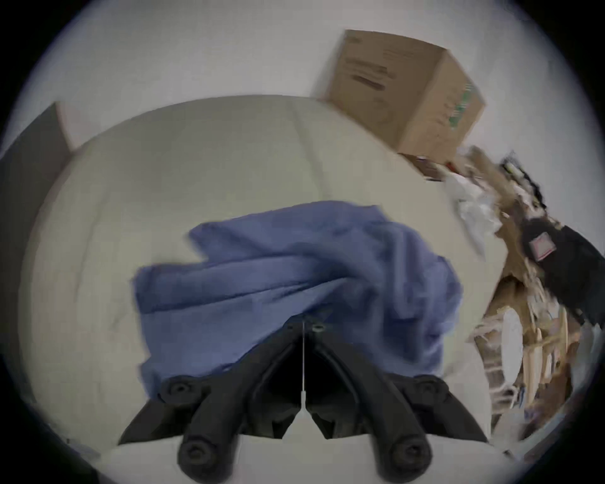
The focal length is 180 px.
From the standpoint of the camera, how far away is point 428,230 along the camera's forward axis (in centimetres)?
35.4

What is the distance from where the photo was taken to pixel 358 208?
322mm

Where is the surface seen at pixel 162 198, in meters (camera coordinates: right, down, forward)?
(-0.250, -0.078, 0.250)

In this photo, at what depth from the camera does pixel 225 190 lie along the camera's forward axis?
286 mm

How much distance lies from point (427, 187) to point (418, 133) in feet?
0.844

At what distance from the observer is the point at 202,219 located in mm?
246

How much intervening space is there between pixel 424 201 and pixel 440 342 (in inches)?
14.81

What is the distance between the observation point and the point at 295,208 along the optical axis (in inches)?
11.39

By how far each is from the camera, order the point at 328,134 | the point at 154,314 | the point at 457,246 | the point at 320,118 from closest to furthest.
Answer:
the point at 154,314
the point at 457,246
the point at 328,134
the point at 320,118

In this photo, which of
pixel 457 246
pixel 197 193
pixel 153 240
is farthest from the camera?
pixel 457 246

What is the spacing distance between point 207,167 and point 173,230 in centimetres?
15.9

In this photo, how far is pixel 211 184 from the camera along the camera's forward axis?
0.288m

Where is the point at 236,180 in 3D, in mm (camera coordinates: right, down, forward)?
(-123, -116, 305)

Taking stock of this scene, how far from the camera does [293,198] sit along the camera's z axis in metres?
0.306

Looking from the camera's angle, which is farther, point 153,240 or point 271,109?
point 271,109

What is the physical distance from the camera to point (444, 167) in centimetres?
72.0

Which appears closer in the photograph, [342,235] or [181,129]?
[342,235]

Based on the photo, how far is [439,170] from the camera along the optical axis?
0.643 m

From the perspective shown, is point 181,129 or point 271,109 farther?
point 271,109

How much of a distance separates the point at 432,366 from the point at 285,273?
26.1cm

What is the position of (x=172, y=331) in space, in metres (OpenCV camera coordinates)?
(-0.146, 0.100, 0.150)

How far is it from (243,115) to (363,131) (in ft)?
1.543

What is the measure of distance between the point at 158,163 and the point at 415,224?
0.600 meters
